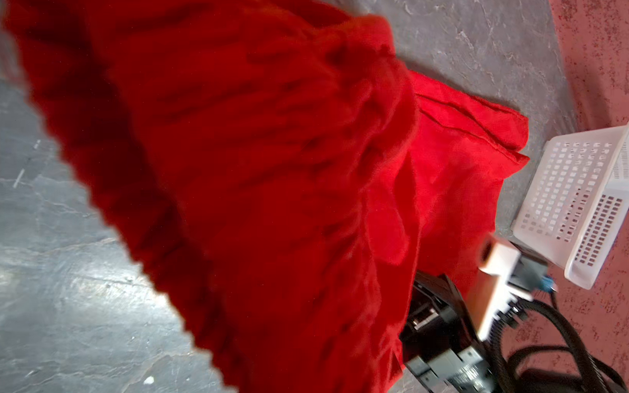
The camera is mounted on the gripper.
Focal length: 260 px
Q1. Tell me how far it is between the spot at pixel [107, 376] and the spot at pixel [466, 74]. Answer in m.
A1. 0.429 m

Q2. is the spot at pixel [466, 74] closer than 0.7 m to the camera
Yes or no?
A2. yes

Q3. Tell me how far it is between the spot at pixel [543, 184] and the spot at pixel [419, 273]. Answer in m.
A3. 0.384 m

Q4. What's the depth to the spot at pixel [500, 28]? Answer in m.
A4. 0.323 m

Q5. What's the spatial distance between the spot at pixel [547, 113] and the spot at pixel [432, 223]? Answer in m.
A5. 0.353 m

